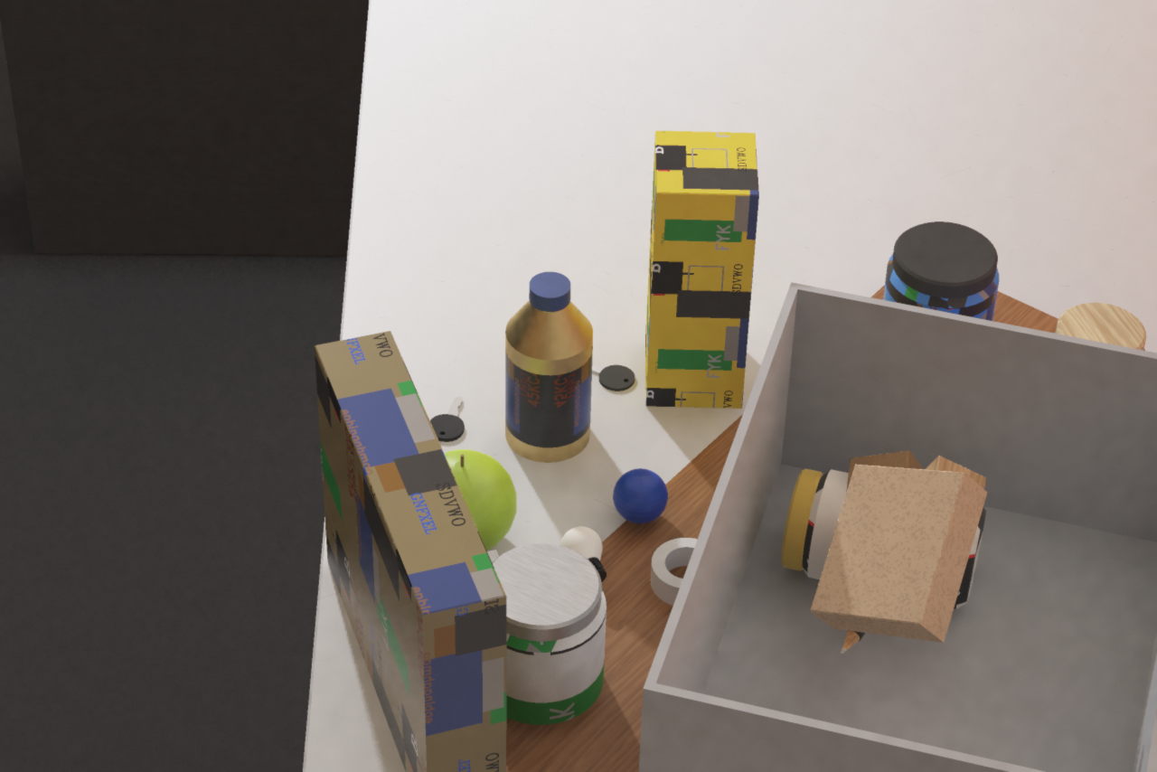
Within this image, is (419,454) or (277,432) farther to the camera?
(277,432)

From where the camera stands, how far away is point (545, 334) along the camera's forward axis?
187.8cm

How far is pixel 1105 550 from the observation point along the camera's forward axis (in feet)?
6.18

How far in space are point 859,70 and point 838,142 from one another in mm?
113

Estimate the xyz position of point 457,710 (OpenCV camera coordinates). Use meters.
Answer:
(-0.074, 0.200, 1.614)

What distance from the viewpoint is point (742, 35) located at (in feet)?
7.81

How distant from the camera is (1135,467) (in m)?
1.85

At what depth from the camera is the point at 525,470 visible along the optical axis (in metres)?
1.94

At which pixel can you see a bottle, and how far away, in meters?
(548,373), 1.889 meters

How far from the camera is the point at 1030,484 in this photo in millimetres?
1890

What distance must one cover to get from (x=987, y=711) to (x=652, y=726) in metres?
0.30

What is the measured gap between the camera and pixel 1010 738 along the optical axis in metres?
1.75

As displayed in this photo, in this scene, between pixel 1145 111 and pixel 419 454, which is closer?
pixel 419 454

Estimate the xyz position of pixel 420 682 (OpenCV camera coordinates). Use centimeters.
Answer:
(-9.6, 18.1, 159.9)

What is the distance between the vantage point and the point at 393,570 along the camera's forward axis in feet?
5.29

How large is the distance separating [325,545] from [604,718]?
255 millimetres

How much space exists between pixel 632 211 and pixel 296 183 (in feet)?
3.39

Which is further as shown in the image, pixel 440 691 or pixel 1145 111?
pixel 1145 111
